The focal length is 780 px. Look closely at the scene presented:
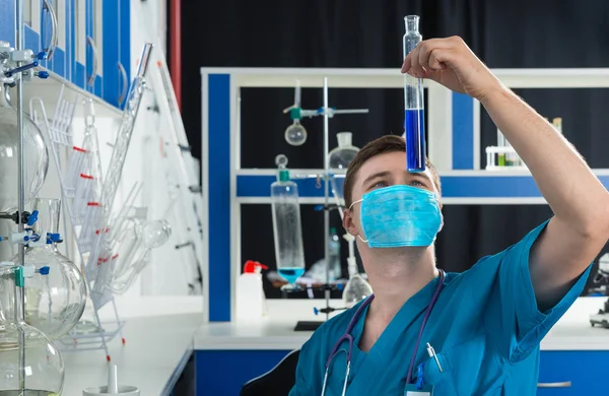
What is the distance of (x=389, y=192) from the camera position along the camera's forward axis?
1.51 metres

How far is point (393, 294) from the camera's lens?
5.16ft

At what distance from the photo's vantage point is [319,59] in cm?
505

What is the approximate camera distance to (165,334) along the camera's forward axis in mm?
2504

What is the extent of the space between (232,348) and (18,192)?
4.17ft

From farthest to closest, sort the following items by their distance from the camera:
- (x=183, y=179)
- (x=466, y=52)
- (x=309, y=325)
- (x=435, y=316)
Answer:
(x=183, y=179) > (x=309, y=325) > (x=435, y=316) > (x=466, y=52)

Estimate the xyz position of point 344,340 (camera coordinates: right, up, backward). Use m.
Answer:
(0.08, -0.29, -1.58)

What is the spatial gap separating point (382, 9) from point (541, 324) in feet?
13.3

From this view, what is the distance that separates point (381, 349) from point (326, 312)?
41.1 inches

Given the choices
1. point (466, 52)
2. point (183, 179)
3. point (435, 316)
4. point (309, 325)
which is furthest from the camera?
point (183, 179)

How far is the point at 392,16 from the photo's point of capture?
200 inches

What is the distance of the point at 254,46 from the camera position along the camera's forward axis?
16.5 ft

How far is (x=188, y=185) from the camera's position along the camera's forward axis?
14.6ft

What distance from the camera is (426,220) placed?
149 cm

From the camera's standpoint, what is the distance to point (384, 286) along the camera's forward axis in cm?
157

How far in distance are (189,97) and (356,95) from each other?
109 centimetres

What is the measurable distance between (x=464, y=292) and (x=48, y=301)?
790 millimetres

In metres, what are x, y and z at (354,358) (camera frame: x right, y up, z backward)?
(0.10, -0.32, -1.54)

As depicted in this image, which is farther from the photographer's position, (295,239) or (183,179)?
(183,179)

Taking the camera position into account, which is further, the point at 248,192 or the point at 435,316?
the point at 248,192

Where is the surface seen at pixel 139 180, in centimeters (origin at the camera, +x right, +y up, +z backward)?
(-89, 10, -421)

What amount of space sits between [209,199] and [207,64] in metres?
2.52

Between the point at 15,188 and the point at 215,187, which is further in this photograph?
the point at 215,187
